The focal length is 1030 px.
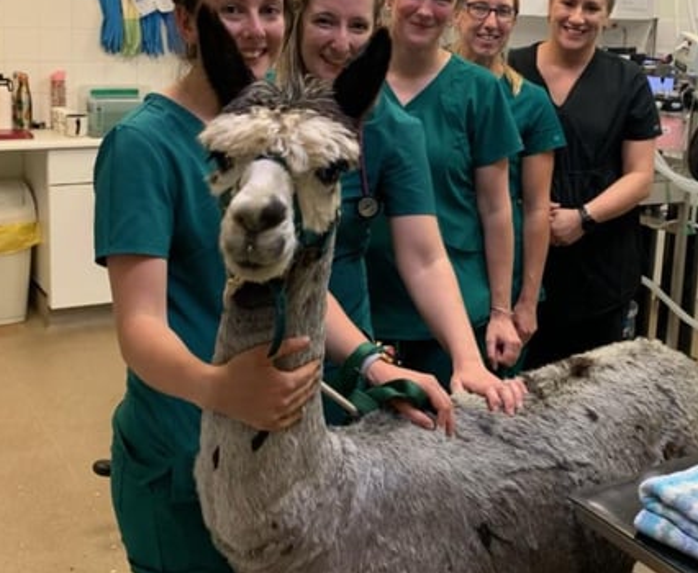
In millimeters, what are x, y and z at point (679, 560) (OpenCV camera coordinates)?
(371, 308, 1150)

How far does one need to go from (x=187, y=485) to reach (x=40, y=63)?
3815 millimetres

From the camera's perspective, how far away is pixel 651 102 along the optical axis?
2647 millimetres

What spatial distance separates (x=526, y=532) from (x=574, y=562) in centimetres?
12

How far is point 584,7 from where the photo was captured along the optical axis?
8.34 feet

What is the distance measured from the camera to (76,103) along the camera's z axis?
4928mm

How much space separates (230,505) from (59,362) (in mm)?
3236

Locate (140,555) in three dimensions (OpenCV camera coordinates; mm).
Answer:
(-299, 386, 1518)

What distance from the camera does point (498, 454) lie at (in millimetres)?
1477

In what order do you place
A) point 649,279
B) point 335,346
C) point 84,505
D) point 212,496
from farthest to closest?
point 649,279, point 84,505, point 335,346, point 212,496

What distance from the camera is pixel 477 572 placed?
1433 millimetres

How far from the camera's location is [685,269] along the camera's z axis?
3944 mm

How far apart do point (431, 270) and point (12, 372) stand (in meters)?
2.90

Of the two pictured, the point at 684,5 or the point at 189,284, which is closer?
the point at 189,284

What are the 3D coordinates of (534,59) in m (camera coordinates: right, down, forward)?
(0.49, -0.60, 2.70)

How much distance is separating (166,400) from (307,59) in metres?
0.59

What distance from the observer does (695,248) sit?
3.92 meters

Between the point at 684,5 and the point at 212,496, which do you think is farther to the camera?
the point at 684,5

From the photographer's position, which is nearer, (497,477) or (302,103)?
(302,103)

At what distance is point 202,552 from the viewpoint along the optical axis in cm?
149

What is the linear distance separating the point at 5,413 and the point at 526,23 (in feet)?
12.1

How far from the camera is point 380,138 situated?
5.39ft

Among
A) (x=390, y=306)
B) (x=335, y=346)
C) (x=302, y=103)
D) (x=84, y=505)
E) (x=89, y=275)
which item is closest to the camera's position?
(x=302, y=103)
